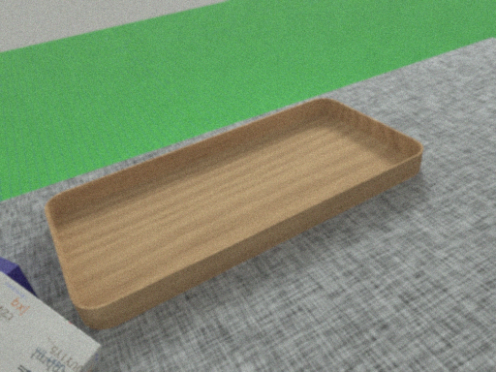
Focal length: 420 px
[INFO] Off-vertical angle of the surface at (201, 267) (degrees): 0
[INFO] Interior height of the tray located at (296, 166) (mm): 16
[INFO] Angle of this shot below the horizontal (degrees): 36
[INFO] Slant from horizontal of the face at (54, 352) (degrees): 24
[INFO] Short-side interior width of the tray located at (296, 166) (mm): 115
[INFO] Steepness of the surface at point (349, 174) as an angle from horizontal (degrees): 0
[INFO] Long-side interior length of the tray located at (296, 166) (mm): 244
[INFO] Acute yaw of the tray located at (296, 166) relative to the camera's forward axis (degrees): 64
